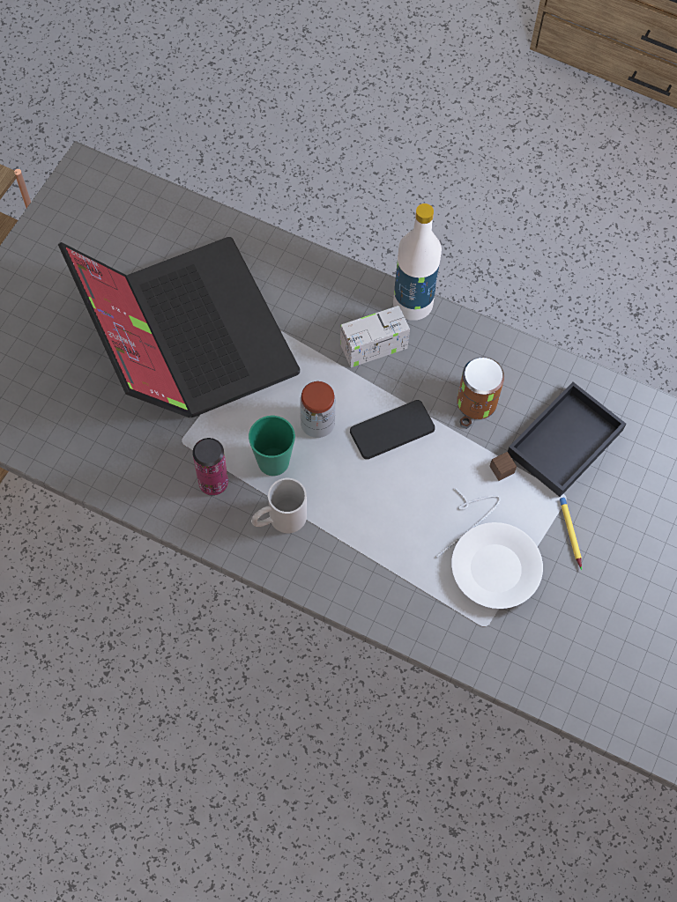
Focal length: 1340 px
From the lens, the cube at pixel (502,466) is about 2.36 m away.
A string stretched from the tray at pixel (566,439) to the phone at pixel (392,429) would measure 0.31 m.
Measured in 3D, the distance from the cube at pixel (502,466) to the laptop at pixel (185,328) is 0.64 m.
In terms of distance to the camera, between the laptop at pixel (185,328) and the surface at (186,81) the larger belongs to the surface at (186,81).
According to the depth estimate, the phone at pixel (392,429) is 2.42 m from the camera.
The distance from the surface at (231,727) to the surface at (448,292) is 1.30 m.
